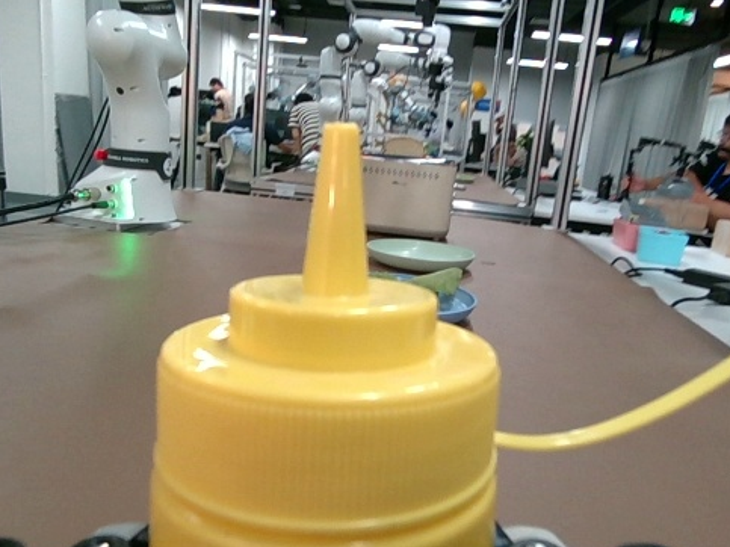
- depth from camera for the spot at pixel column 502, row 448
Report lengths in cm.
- around 43.0 centimeters
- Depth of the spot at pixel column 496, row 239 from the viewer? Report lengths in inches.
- around 56.2 inches
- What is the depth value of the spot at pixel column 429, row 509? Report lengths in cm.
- around 8.1 centimeters
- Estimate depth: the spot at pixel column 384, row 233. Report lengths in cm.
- around 135.5 centimeters
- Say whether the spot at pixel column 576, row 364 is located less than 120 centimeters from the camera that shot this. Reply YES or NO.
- YES
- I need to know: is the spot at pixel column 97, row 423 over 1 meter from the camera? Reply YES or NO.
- NO
